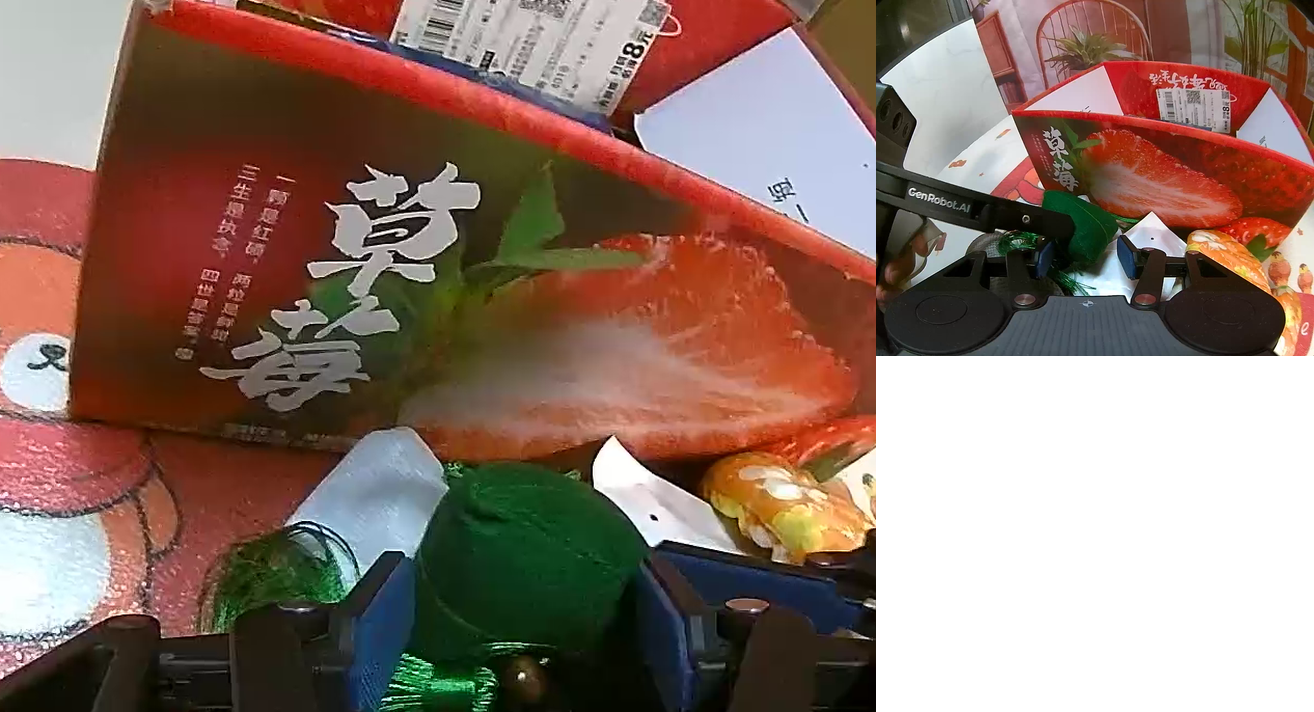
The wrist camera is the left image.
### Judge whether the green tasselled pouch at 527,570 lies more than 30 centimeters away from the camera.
nope

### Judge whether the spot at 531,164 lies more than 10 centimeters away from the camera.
yep

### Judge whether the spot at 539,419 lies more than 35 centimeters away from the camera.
nope

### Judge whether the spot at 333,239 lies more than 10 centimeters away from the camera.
yep

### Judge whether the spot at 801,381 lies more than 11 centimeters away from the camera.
yep

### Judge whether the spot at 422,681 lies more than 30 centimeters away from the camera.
nope

